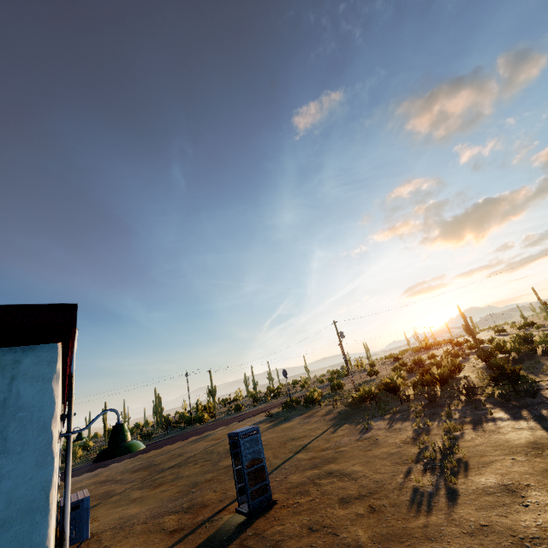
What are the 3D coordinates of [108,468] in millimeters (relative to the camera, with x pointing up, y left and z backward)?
(-17818, 15155, -25062)

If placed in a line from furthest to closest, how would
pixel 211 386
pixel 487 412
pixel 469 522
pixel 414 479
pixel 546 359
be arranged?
1. pixel 211 386
2. pixel 546 359
3. pixel 487 412
4. pixel 414 479
5. pixel 469 522

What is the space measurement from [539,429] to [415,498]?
7044mm

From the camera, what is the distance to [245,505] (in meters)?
10.5

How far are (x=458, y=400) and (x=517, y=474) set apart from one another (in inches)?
484

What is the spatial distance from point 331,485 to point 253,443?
3.48 m

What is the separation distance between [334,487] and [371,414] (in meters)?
11.2

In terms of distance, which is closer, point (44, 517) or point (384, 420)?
point (44, 517)

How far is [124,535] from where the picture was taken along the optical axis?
11.0 m

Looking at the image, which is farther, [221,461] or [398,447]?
[221,461]

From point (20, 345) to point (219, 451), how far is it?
23566mm

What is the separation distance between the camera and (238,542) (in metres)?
8.42

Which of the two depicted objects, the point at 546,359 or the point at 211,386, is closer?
the point at 546,359

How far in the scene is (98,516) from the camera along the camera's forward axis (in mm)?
14055

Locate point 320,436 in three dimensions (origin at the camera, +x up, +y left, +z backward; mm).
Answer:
(-11011, -3167, -18594)

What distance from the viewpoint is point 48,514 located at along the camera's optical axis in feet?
5.14

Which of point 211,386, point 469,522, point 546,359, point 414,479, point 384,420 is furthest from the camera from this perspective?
point 211,386

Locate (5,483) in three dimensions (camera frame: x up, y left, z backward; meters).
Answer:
(-1.17, 1.50, -1.53)

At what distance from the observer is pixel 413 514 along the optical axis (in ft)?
25.3

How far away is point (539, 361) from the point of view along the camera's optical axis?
81.1ft

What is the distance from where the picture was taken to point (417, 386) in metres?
28.6

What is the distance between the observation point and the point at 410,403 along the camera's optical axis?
19.9 m

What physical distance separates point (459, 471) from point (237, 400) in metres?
76.7
